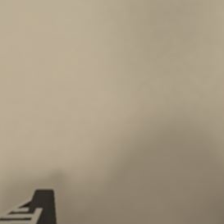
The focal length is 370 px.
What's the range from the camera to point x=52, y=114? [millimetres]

~153 millimetres

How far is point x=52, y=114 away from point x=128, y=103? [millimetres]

~31 millimetres

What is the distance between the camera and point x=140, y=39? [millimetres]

~166 millimetres

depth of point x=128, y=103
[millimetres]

~153 millimetres

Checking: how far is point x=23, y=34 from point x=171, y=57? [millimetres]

~67 millimetres

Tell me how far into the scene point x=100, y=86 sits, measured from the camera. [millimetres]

~157 millimetres

